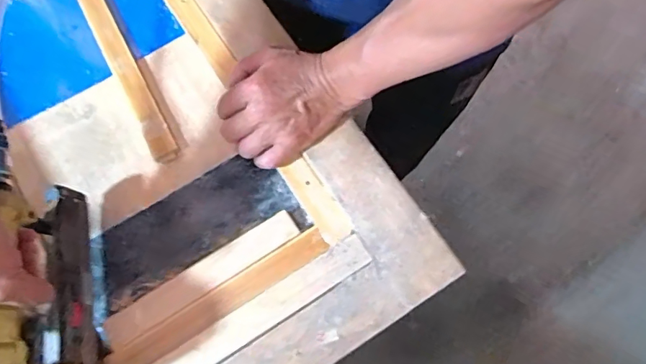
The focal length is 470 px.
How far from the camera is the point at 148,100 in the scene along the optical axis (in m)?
0.519

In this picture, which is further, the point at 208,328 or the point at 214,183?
the point at 214,183

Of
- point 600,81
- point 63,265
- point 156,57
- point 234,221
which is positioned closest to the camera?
point 63,265

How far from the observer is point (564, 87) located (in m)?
1.372

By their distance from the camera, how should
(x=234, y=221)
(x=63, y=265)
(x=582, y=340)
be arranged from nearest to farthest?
(x=63, y=265), (x=234, y=221), (x=582, y=340)

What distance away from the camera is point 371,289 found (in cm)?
44.4

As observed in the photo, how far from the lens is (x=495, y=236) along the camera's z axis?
132.9cm

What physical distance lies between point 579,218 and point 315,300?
3.731ft

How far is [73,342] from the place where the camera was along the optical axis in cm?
39.0

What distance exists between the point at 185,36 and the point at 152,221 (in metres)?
0.225

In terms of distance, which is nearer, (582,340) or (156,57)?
(156,57)

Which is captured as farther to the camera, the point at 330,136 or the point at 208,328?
the point at 330,136

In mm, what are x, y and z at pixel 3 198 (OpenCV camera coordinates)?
(-257, 13, 367)

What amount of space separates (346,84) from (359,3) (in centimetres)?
7.2

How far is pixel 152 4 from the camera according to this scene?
56.9 cm

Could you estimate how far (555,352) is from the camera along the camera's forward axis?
47.53 inches

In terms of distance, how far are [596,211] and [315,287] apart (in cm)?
115.8

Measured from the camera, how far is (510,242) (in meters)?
1.321

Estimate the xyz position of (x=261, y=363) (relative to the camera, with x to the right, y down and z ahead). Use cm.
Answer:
(-5.7, 16.8, 42.5)

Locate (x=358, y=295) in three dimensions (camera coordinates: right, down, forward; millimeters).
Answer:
(33, 108, 443)

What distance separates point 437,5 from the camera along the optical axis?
33.3cm

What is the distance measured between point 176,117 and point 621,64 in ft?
4.485

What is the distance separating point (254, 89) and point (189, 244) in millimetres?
171
